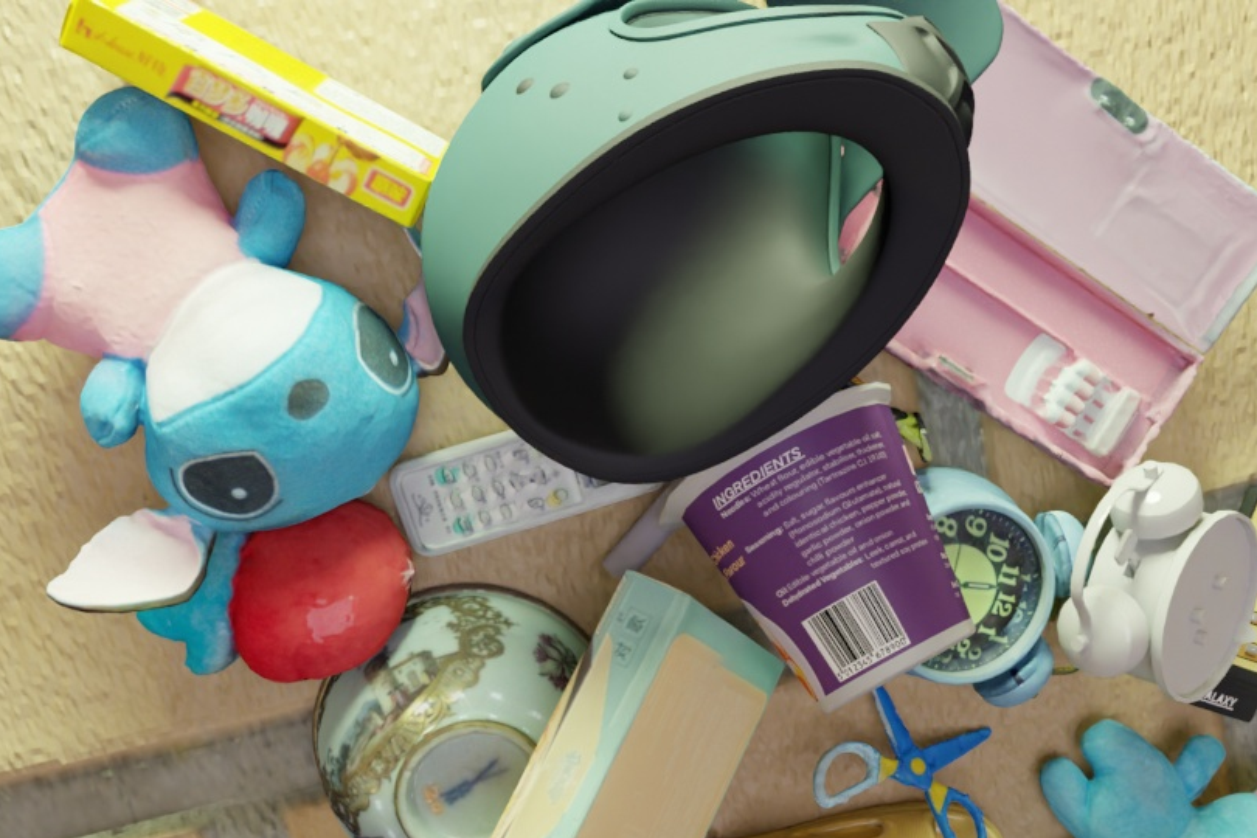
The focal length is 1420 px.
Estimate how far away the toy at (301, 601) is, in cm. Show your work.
Opposite edges: (218, 608), (405, 608)
Actual size ~ 8.9 cm
Size in pixels = 405 - 218 = 187 px
Distance from the camera = focal length * actual size / size in pixels = 1420 * 8.9 / 187 = 67.6 cm
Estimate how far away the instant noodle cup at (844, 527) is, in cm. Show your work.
Opposite edges: (769, 441), (917, 666)
Actual size ~ 12.8 cm
Size in pixels = sqrt((917 - 769)**2 + (666 - 441)**2) = 269 px
Distance from the camera = focal length * actual size / size in pixels = 1420 * 12.8 / 269 = 67.6 cm
